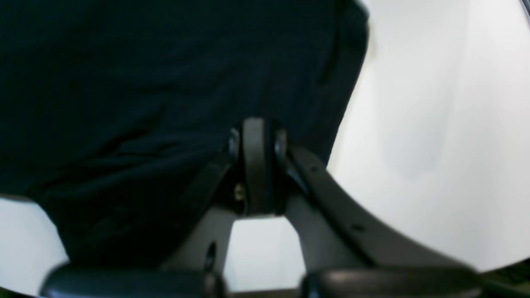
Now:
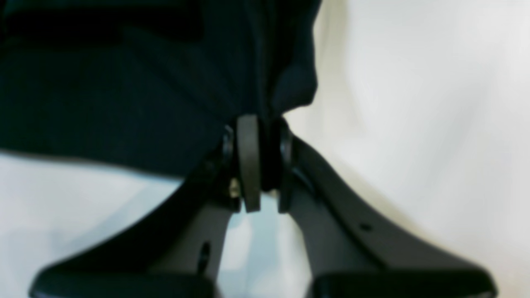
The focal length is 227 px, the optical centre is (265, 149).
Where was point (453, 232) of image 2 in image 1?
[461, 115]
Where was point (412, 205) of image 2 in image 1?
[434, 101]
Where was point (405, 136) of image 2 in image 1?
[422, 61]
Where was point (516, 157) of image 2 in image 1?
[484, 69]
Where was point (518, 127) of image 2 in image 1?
[481, 52]
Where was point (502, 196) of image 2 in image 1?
[482, 91]
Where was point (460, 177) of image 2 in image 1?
[457, 82]
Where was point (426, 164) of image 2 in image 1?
[437, 76]
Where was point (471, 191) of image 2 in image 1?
[465, 89]
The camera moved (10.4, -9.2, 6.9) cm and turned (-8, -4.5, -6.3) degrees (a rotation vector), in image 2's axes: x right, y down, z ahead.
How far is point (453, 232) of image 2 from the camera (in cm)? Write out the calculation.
In image 1: (461, 115)
Lens distortion: small
With the camera's turn undone = (461, 115) rotated by (8, 4.5, 6.3) degrees = (505, 103)
Parallax in y = 103 − 232 = -129 px
Pixels from centre = 103 − 149 = -46 px
Depth = (focal length × move down − pixels from centre × move ahead) ÷ parallax = (227 × (-9.2) − (-46) × 6.9) ÷ (-129) = (-2088.4 − (-317.4)) ÷ (-129) = -1771 ÷ (-129) = 13.7 cm
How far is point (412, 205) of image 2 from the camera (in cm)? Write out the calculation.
In image 1: (434, 101)
Lens distortion: small
With the camera's turn undone = (434, 101) rotated by (8, 4.5, 6.3) degrees = (477, 84)
Parallax in y = 84 − 205 = -121 px
Pixels from centre = 84 − 149 = -65 px
Depth = (focal length × move down − pixels from centre × move ahead) ÷ parallax = (227 × (-9.2) − (-65) × 6.9) ÷ (-121) = (-2088.4 − (-448.5)) ÷ (-121) = -1639.9 ÷ (-121) = 13.6 cm
